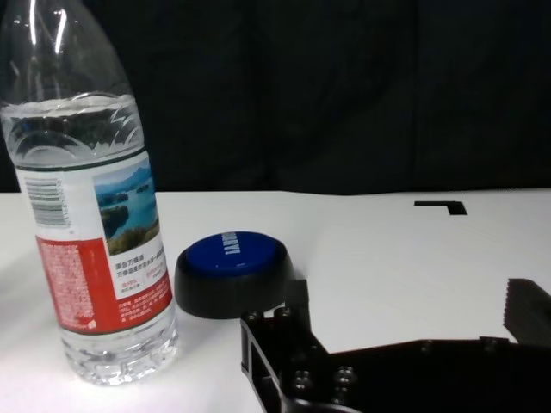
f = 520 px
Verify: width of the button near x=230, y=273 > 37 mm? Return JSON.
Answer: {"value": true}
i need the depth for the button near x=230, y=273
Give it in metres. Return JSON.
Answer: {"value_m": 0.342}
